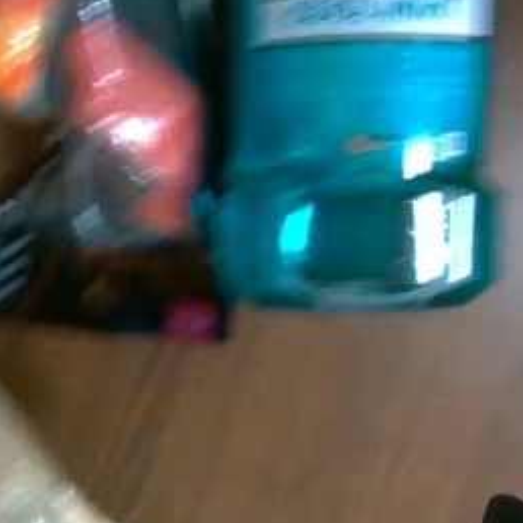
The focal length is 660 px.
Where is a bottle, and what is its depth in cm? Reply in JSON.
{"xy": [355, 209], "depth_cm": 17.6}
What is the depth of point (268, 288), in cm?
18.4
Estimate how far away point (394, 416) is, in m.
0.216
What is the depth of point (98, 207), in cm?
19.4
